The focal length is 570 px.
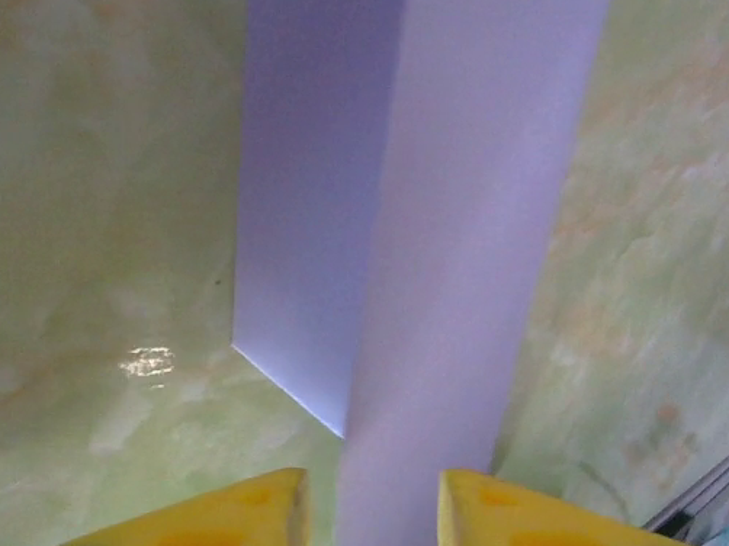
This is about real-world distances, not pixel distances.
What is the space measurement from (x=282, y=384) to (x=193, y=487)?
0.029m

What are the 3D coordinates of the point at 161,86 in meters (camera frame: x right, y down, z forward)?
(-0.033, -0.030, 0.093)

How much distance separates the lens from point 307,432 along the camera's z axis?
0.466ft

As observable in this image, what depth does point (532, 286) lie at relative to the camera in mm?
189

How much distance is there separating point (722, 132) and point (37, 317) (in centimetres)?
27.6

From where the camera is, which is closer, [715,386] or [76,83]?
[76,83]

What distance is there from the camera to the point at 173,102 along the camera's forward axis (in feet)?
0.310

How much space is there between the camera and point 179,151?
3.86 inches

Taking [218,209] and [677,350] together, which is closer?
[218,209]

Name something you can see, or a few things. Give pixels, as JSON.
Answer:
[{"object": "raised paper", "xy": [469, 224]}]

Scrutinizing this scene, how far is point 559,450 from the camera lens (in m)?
0.254

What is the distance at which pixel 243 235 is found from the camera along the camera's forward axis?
112 mm

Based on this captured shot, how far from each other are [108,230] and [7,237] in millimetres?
14

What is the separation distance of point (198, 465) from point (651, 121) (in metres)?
0.188

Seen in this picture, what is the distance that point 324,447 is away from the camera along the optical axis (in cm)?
14.9

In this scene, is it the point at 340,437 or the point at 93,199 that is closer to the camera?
the point at 93,199

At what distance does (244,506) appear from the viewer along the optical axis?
76 mm

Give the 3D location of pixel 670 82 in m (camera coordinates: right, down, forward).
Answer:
(0.110, -0.069, 0.205)
